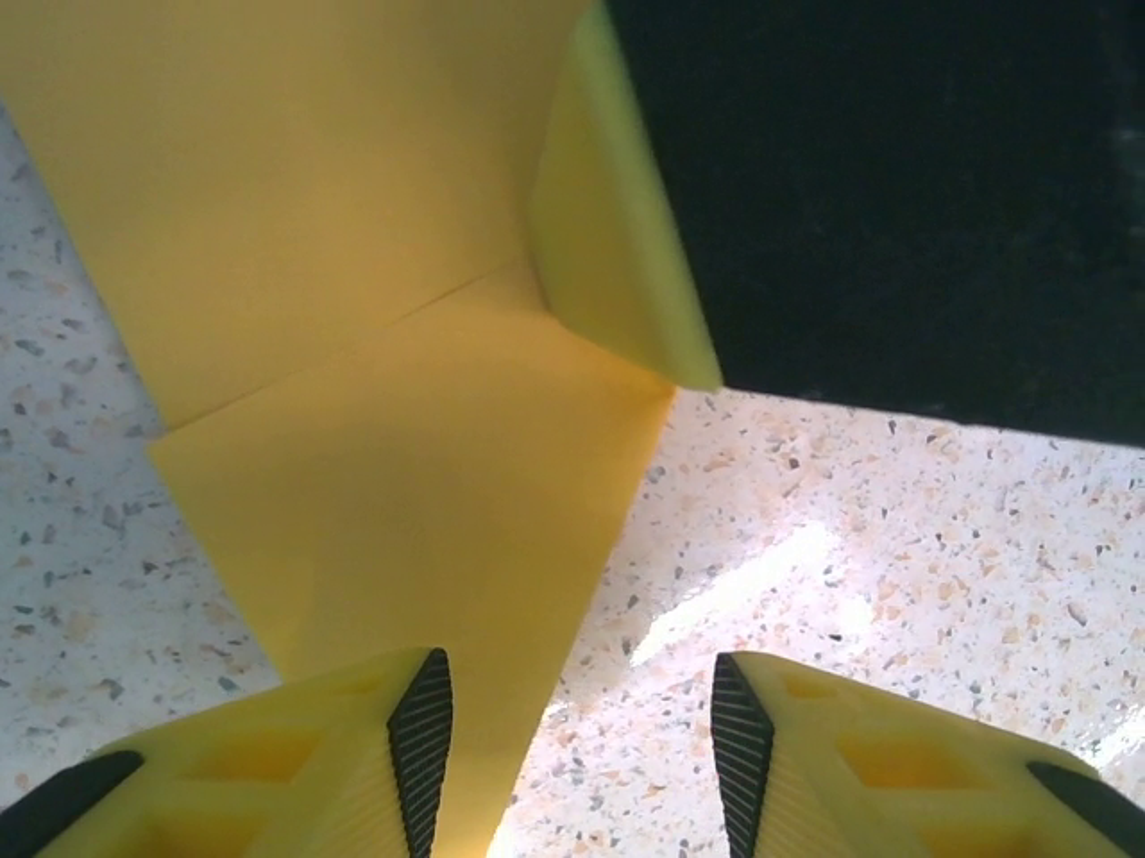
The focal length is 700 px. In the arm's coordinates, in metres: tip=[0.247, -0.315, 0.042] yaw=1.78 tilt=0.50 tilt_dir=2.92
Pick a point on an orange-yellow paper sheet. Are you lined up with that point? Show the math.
Orange-yellow paper sheet: pixel (423, 490)
Where the gripper would land: (543, 616)
Error right in the picture ≈ -0.021 m
Error up in the picture ≈ 0.023 m
Picture right, in the arm's axes = (cos(yaw), sin(yaw)) = (cos(1.78), sin(1.78)) = (-0.208, 0.978)
Picture up, in the arm's axes = (-sin(yaw), cos(yaw)) = (-0.978, -0.208)
Move = error right * picture right + error up * picture up = -0.021 * (-0.208, 0.978) + 0.023 * (-0.978, -0.208) = (-0.018, -0.025) m
Target = tip + move = (0.247, -0.315) + (-0.018, -0.025) = (0.229, -0.340) m
Length of the move = sqrt((-0.018)^2 + (-0.025)^2) = 0.031 m
Lined up (within 0.02 m)? 0.031 >= 0.02, so no
